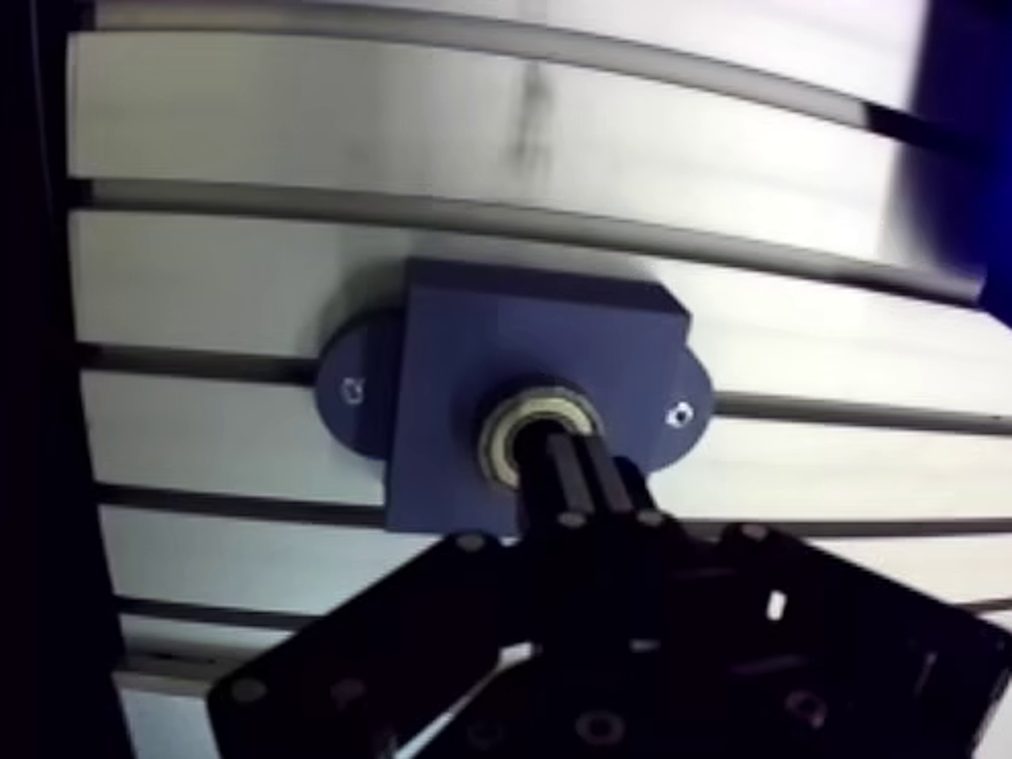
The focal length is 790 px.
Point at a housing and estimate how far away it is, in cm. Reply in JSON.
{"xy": [464, 337], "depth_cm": 19.7}
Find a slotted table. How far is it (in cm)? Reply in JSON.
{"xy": [292, 125], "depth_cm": 19.3}
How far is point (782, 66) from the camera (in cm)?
19.1
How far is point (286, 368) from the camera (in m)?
0.232
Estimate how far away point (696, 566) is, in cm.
11.7
